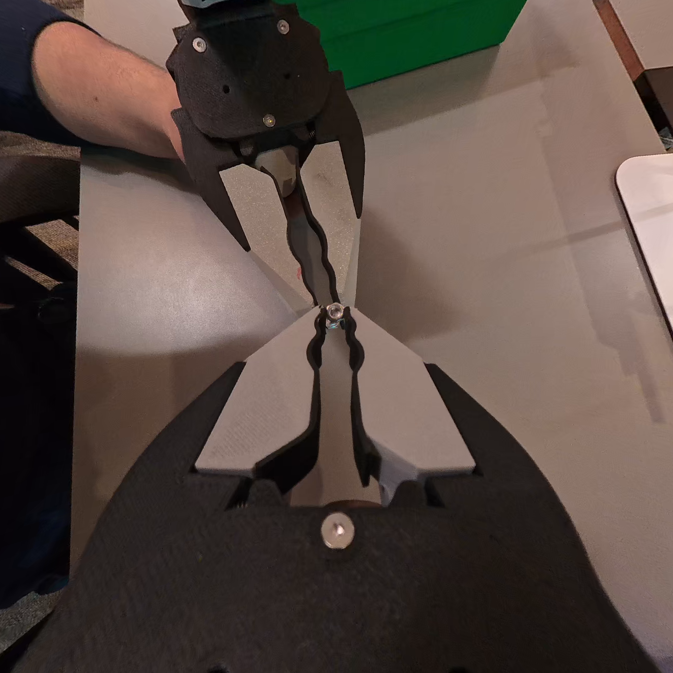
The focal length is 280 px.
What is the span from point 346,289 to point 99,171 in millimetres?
289

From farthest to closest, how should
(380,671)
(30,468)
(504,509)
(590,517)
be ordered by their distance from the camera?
1. (30,468)
2. (590,517)
3. (504,509)
4. (380,671)

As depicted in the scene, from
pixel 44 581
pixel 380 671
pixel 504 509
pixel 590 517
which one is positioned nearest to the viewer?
pixel 380 671

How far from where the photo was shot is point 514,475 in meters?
0.062

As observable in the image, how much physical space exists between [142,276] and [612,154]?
472 millimetres

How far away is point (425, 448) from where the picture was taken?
68mm

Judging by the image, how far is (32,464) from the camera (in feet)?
0.838

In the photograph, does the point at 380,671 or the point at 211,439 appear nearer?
the point at 380,671

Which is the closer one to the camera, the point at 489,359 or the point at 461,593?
the point at 461,593

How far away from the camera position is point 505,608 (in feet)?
0.135

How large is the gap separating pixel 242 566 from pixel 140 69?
307 millimetres

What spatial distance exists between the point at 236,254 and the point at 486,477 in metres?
0.253

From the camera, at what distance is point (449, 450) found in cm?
6.8

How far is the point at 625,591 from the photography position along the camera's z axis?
8.04 inches

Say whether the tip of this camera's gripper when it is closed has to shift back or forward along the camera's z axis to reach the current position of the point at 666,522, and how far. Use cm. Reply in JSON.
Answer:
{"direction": "forward", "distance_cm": 6.2}

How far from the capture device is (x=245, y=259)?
0.255 m

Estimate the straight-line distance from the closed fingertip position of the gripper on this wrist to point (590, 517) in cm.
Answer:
25.3

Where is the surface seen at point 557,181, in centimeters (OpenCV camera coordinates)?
(21.8, -15.3, 27.9)

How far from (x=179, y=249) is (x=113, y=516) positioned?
25.1 cm

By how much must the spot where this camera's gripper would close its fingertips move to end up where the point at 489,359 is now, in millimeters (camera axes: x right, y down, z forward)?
(130, 34, 87)

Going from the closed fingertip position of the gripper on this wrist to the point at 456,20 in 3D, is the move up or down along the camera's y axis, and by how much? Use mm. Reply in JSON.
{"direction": "up", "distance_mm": 287}

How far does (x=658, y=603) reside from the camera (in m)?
0.203

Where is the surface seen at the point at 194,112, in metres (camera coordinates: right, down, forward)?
(-0.067, -0.107, 0.134)

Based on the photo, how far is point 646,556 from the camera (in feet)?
0.687

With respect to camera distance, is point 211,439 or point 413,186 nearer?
point 211,439

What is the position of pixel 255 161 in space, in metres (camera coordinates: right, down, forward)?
(-0.044, -0.095, 0.152)

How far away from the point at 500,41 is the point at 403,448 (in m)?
0.457
